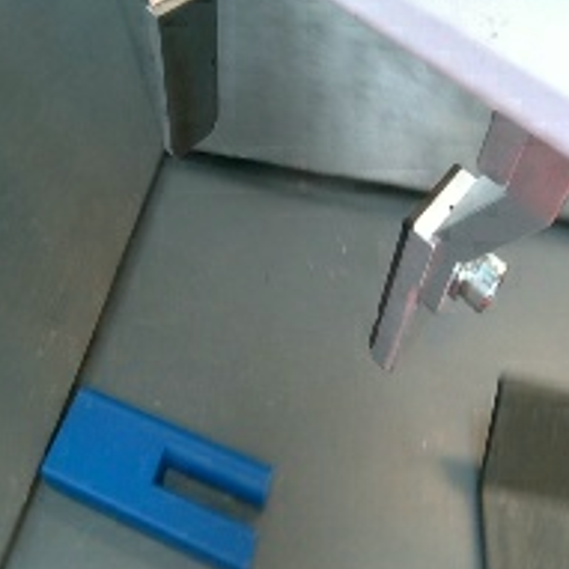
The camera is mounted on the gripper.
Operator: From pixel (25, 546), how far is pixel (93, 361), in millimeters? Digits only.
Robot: 77
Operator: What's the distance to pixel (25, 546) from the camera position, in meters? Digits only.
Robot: 0.198
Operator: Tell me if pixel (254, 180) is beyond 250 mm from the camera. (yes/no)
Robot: Yes.
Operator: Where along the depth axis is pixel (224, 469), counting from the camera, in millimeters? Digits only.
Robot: 208
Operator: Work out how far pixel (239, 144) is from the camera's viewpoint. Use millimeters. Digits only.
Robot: 321
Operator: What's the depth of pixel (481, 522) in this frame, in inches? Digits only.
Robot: 8.6
